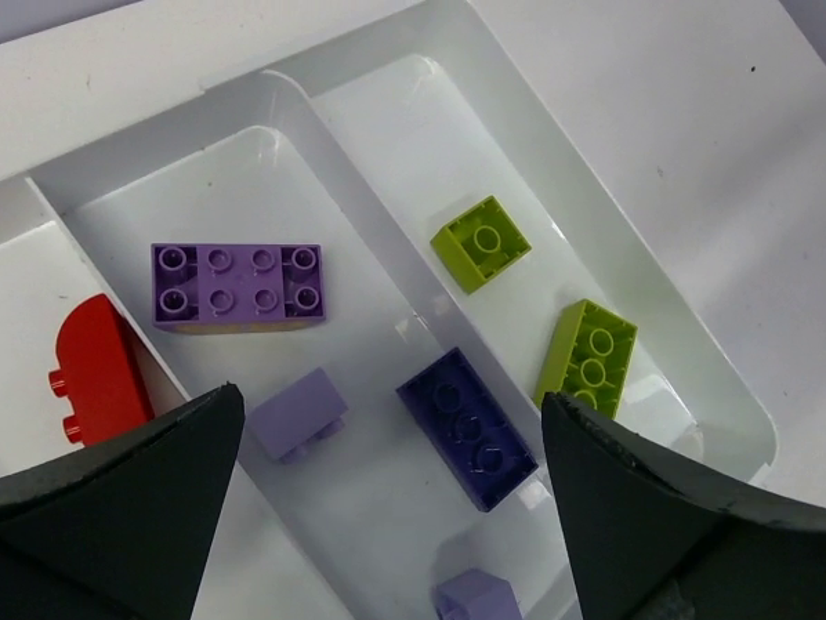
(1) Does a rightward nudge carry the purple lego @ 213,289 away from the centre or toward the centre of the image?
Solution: toward the centre
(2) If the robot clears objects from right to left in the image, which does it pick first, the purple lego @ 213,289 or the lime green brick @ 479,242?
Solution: the lime green brick
